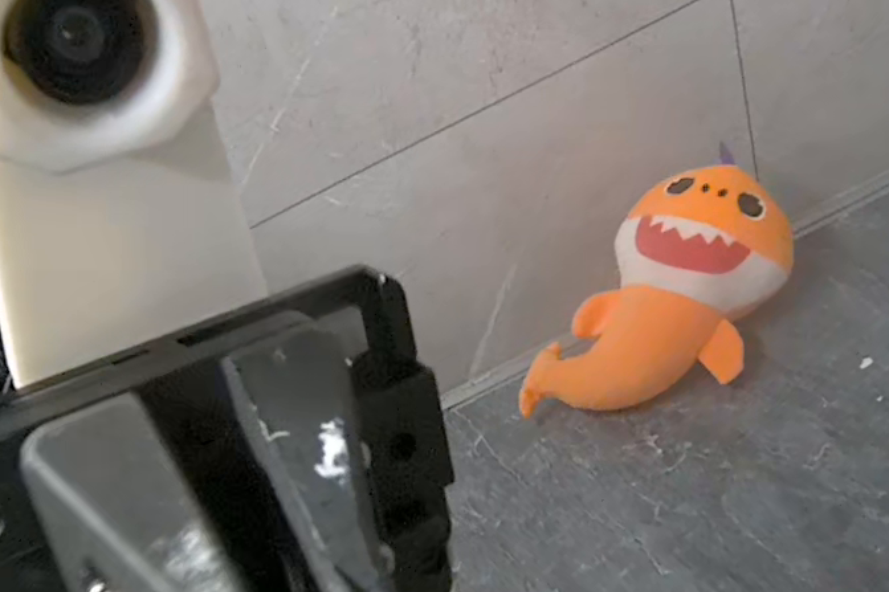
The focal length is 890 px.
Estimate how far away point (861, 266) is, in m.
0.672
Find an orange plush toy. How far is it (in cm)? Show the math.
Position in the image: (710, 235)
Edges: (609, 409), (755, 181)
Span in pixels = √((755 − 609)² + (409 − 181)²) = 271 px
True span ≈ 18.8 cm
Distance = focal length × true span ÷ span in pixels = 890 × 18.8 ÷ 271 = 61.7 cm
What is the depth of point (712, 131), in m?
0.758
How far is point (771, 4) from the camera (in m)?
0.713
